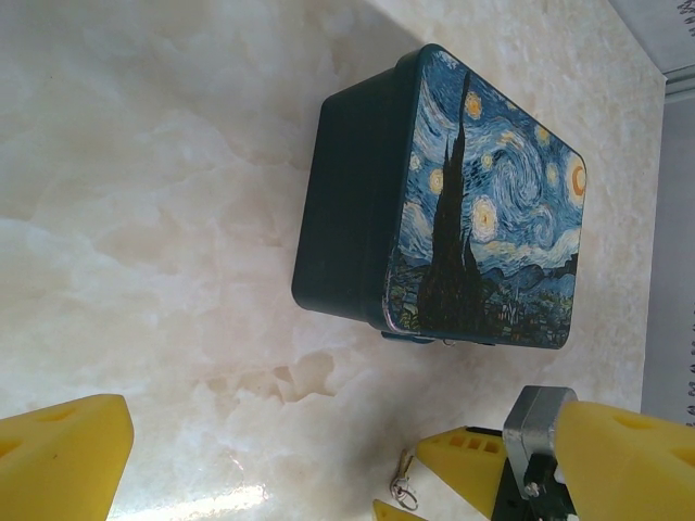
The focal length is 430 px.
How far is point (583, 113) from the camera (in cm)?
45.8
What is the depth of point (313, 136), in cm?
23.8
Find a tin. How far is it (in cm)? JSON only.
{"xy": [478, 206], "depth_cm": 20.9}
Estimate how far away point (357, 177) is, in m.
0.201
